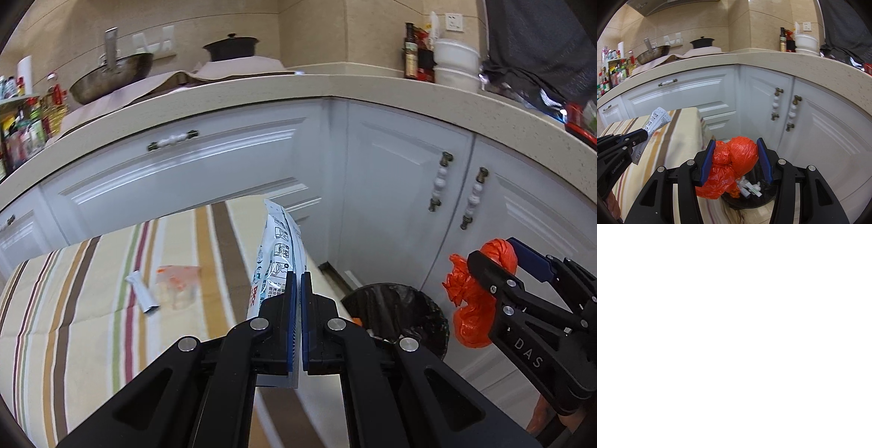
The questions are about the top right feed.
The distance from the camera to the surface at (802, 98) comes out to 25 cm.
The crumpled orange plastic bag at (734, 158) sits 10 cm from the camera.
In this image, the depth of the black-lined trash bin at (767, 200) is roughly 31 cm.
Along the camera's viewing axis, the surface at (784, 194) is 4 cm out.
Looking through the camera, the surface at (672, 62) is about 42 cm away.
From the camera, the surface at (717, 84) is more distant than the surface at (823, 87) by 42 cm.
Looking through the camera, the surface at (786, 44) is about 55 cm away.
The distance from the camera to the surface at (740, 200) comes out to 35 cm.
